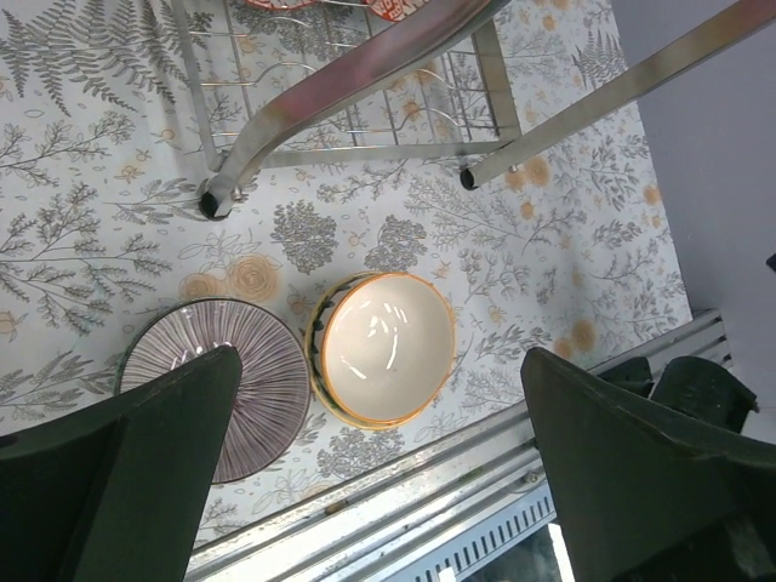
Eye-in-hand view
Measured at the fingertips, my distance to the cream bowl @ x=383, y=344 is 0.236 m.
